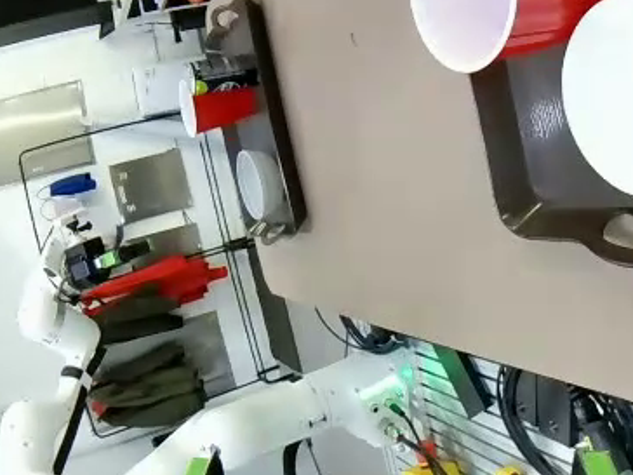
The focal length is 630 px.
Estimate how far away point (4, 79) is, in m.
3.662
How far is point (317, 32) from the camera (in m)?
0.739
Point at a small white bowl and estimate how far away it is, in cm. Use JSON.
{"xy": [259, 171], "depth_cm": 94.7}
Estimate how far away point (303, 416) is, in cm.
111.0
